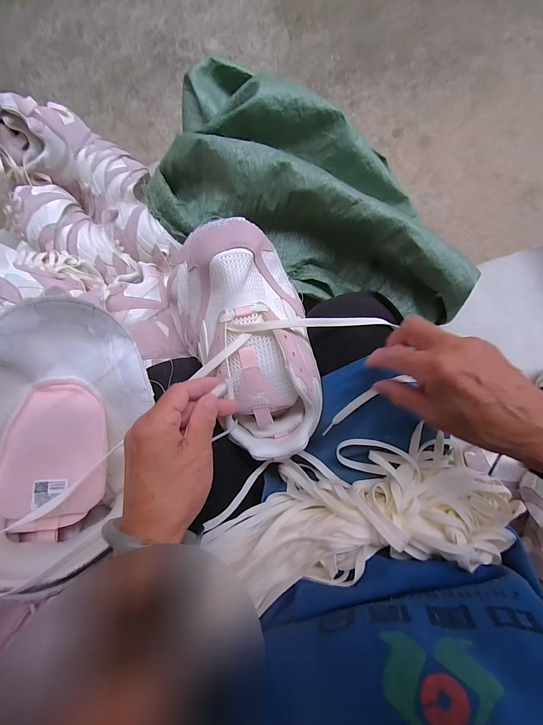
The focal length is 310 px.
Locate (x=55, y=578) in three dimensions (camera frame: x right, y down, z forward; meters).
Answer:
(-0.160, 0.160, 0.230)

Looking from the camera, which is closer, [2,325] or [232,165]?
[2,325]

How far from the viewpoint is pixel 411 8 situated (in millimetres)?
975

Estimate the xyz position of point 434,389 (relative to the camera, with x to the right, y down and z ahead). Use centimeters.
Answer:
(11.7, 2.0, 22.1)

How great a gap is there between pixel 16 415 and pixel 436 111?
3.955 ft

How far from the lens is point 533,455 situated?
0.202 metres

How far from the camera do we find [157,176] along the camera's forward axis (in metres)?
0.646

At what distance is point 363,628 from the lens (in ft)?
0.736

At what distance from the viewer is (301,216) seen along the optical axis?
0.622m

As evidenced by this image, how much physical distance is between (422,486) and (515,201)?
0.940 meters

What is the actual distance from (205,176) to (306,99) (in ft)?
0.777

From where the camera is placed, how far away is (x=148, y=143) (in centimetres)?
87.3

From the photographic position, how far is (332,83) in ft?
2.960

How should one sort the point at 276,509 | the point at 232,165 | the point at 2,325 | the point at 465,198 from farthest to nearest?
the point at 465,198 → the point at 232,165 → the point at 276,509 → the point at 2,325

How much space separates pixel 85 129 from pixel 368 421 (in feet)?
2.886

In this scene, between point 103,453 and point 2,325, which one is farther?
point 103,453

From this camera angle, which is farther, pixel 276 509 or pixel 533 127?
pixel 533 127

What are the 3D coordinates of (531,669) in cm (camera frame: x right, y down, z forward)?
(15.2, 17.9, 18.1)

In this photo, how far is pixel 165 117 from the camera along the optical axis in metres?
0.897

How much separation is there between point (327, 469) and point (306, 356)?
0.130 metres

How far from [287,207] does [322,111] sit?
0.195 m

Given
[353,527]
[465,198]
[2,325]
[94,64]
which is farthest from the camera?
[94,64]

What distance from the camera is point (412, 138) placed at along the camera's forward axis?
87.4cm
